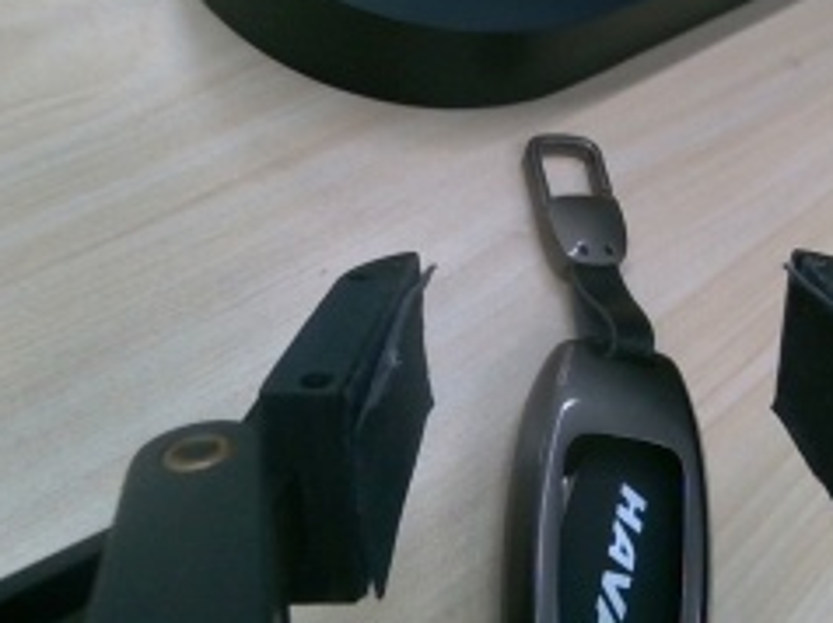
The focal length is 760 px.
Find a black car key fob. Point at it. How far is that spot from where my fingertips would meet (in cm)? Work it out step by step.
Where the fingertips would meet: at (597, 313), depth ~ 11.4 cm
Black car key fob: at (607, 523), depth ~ 14.5 cm
Forward = object depth - fingertip depth = 14.5 - 11.4 = 3.1 cm
Right of the fingertips ~ 0.5 cm
Down from the fingertips ~ 4.2 cm
Straight-line distance = sqrt(forward**2 + right**2 + down**2) = sqrt(3.1**2 + 0.5**2 + 4.2**2) = 5.2 cm
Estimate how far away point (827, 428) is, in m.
0.09
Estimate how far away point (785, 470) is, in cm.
18.2
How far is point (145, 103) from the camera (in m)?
0.18
